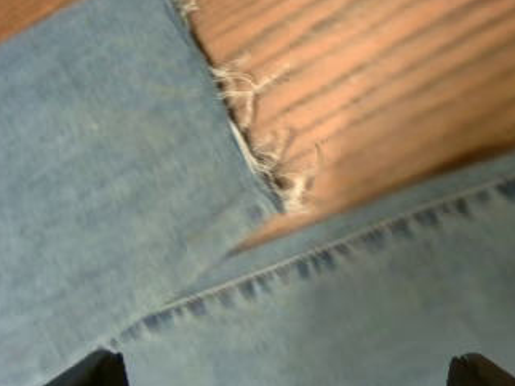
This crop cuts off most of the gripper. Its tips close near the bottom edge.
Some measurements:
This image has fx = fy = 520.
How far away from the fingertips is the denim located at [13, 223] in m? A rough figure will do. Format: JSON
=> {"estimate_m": 0.21}
